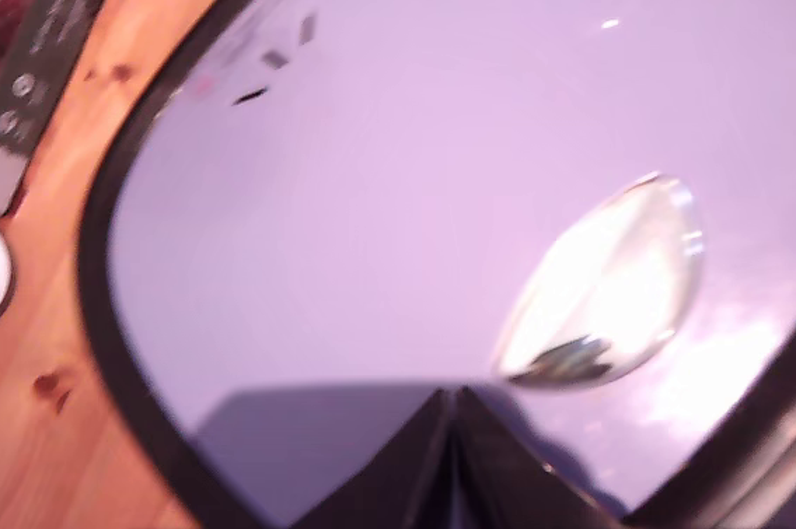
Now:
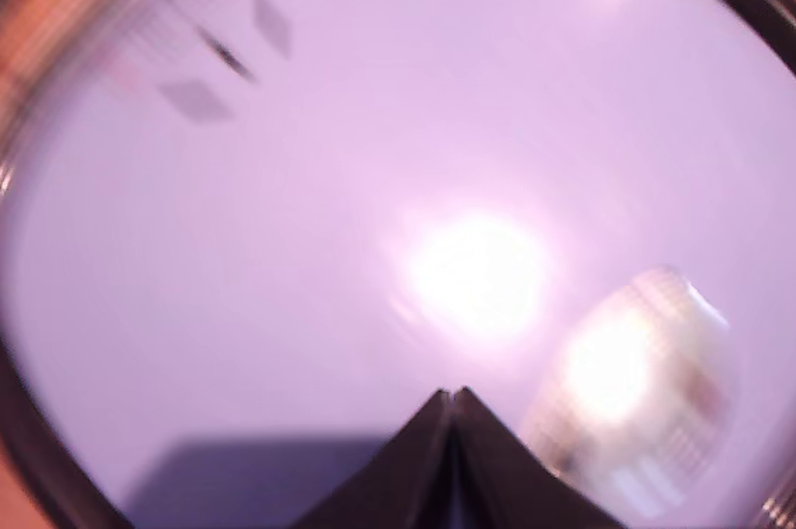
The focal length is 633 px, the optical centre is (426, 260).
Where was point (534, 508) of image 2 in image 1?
on the gripper
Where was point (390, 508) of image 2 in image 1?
on the gripper
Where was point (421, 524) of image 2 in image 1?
on the gripper
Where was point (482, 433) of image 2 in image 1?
on the gripper
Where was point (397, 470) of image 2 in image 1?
on the gripper
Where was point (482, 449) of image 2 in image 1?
on the gripper
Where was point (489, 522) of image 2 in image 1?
on the gripper
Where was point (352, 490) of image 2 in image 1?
on the gripper
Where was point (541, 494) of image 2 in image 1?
on the gripper
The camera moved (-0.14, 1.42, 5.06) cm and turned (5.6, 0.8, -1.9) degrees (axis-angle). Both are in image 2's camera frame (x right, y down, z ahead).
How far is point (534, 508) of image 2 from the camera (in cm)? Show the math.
In image 1: it moves with the camera, so can't triangulate
Estimated depth ≈ 8.4 cm
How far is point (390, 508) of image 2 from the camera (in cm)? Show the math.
In image 1: it moves with the camera, so can't triangulate
Estimated depth ≈ 8.4 cm
